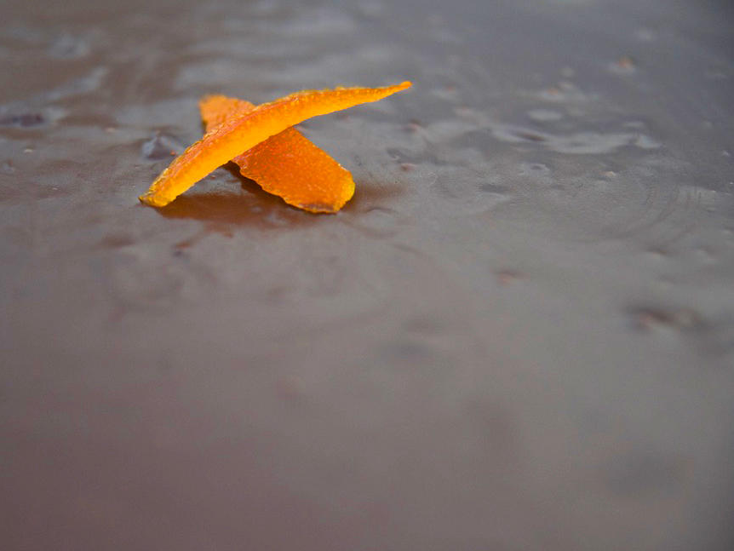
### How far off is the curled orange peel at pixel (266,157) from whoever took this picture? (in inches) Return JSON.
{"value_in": 7.0}

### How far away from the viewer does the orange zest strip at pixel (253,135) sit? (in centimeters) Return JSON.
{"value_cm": 16.8}

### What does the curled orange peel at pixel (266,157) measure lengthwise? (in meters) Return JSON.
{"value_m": 0.045}

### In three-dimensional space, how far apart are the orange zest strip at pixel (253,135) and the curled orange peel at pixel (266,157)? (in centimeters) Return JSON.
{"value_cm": 0.9}

